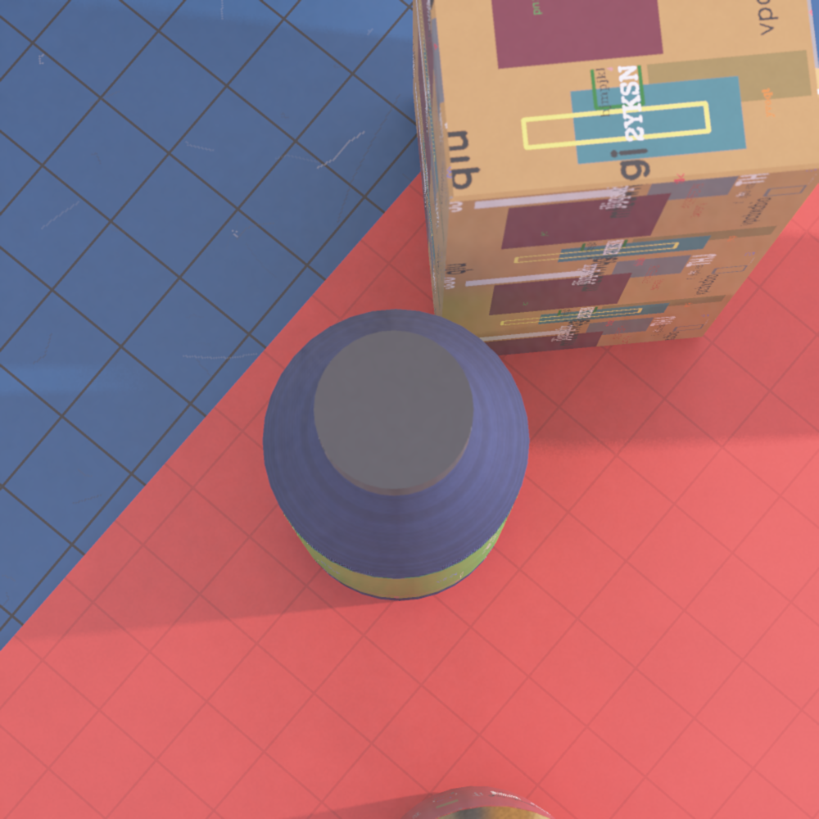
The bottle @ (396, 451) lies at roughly 42.3 cm from the camera.
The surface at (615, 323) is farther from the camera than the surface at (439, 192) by 9.5 cm.
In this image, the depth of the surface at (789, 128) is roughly 40.5 cm.
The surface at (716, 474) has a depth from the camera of 58.3 cm.
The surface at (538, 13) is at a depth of 40.8 cm.
